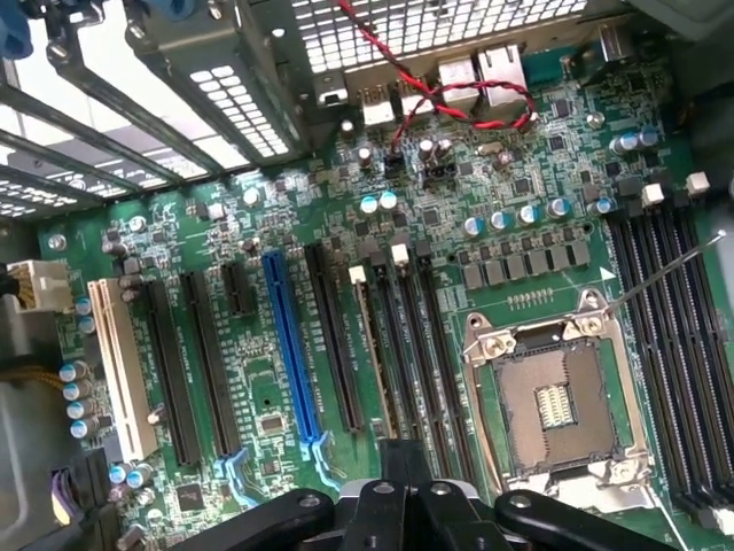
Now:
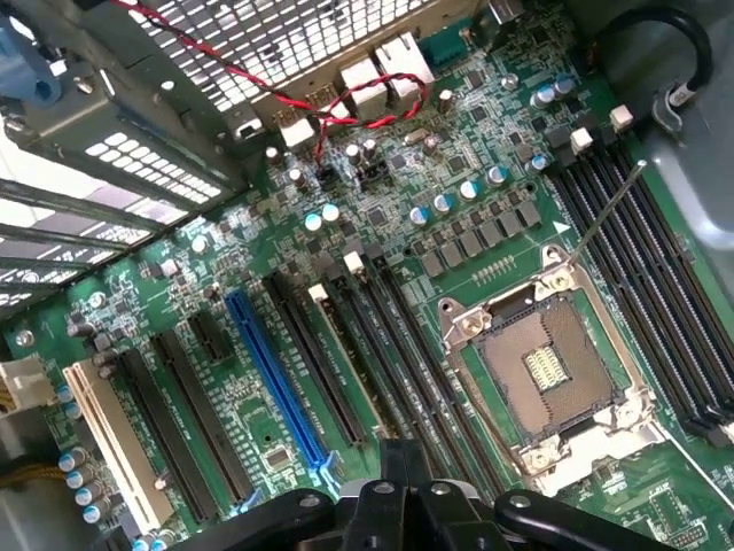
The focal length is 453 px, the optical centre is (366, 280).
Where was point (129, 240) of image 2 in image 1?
[183, 174]
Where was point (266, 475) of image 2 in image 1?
[256, 437]
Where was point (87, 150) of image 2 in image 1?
[192, 75]
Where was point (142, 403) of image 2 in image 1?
[156, 335]
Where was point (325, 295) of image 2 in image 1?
[363, 278]
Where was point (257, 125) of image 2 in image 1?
[343, 96]
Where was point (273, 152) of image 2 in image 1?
[349, 126]
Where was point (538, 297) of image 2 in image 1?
[566, 336]
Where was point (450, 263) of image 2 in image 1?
[490, 280]
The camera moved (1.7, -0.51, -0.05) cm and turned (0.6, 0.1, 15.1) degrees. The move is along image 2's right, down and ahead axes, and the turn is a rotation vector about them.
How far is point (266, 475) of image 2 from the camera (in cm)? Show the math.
Match in image 1: (256, 437)
Lens distortion: small
Without the rotation = (256, 437) rotated by (-0.6, -0.1, -15.1) degrees = (300, 466)
Disparity in x = 300 − 266 = 34 px
Pixels from centre = 300 − 366 = -66 px
Depth = (focal length × move right − pixels from centre × move ahead) ÷ disparity = (453 × 1.7 − (-66) × (-0.05)) ÷ 34 = (770.1 − 3.3) ÷ 34 = 766.8 ÷ 34 = 22.6 cm
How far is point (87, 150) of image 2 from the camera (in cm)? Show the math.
Match in image 1: (192, 75)
Lens distortion: small
Without the rotation = (192, 75) rotated by (-0.6, -0.1, -15.1) degrees = (145, 133)
Disparity in x = 145 − 87 = 58 px
Pixels from centre = 145 − 366 = -221 px
Depth = (focal length × move right − pixels from centre × move ahead) ÷ disparity = (453 × 1.7 − (-221) × (-0.05)) ÷ 58 = (770.1 − 11.05) ÷ 58 = 759.05 ÷ 58 = 13.1 cm
